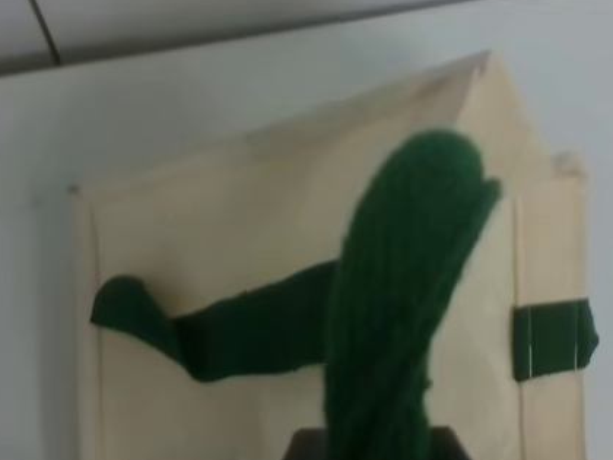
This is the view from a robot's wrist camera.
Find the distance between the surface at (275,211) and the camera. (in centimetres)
Looks like 47.4 cm.

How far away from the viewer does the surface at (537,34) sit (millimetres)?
Estimated at 541 mm.

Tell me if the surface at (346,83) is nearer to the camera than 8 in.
No.

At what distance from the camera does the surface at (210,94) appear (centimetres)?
About 51.1 cm from the camera.

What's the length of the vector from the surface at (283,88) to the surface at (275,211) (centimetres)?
Approximately 8.3 cm.

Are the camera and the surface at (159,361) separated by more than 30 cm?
Yes.

